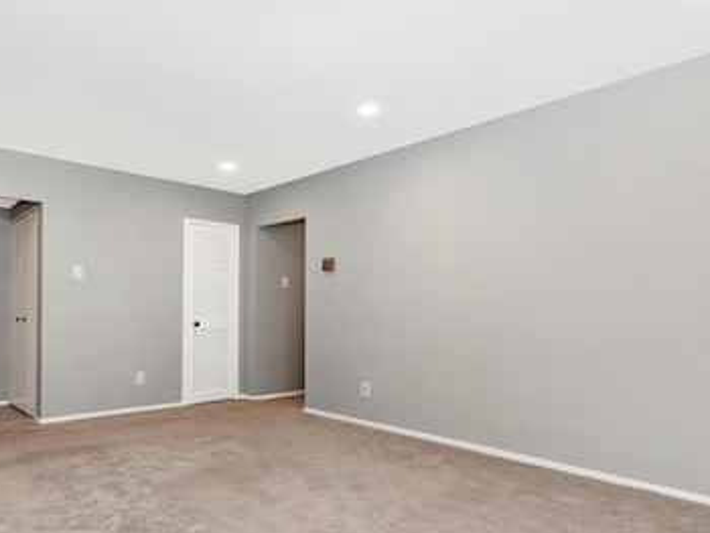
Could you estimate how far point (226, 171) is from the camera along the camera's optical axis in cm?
542

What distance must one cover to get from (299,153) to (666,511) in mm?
3877

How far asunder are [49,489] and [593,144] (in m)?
4.19

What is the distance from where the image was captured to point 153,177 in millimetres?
5640

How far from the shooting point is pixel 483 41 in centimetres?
297

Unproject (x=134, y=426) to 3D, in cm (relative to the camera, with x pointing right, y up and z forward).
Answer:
(-213, -155, 466)

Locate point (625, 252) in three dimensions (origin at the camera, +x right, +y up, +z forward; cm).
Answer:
(172, 7, 341)

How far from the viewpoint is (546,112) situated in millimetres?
3863

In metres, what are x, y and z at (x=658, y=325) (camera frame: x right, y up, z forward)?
(1.84, -0.38, 3.24)

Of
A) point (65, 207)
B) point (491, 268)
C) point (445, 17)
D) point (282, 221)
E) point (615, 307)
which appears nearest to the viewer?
point (445, 17)

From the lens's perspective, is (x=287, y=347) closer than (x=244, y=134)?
No

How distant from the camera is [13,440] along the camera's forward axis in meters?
4.07

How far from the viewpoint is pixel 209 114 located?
387 cm

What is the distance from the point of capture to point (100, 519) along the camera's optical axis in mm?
2568

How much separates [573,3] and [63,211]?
465 cm

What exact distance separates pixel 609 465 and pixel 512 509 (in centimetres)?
91

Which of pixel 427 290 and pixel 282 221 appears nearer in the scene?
pixel 427 290

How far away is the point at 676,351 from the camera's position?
10.4 feet

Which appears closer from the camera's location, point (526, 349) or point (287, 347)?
point (526, 349)

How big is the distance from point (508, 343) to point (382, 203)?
5.88ft

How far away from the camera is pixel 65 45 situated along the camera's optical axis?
9.40ft

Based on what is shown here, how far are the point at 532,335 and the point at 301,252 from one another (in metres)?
3.75

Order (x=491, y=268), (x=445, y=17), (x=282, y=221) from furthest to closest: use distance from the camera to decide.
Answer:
(x=282, y=221) > (x=491, y=268) > (x=445, y=17)
